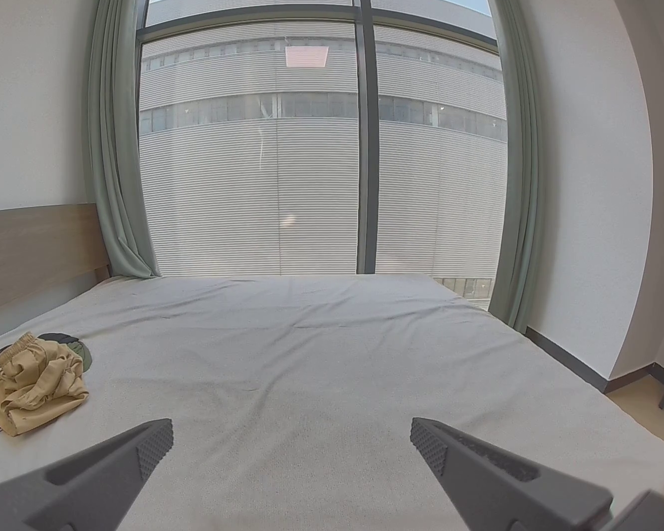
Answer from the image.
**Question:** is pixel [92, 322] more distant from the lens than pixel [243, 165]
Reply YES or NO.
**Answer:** NO

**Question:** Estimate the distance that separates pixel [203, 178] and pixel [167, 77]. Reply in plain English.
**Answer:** Somewhere around 0.74 metres.

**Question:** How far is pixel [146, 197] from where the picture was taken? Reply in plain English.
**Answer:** That's 1.36 metres.

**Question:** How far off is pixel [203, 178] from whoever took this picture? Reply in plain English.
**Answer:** That's 1.41 metres.

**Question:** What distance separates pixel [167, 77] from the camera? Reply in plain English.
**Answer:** Roughly 1.23 metres from the viewpoint.

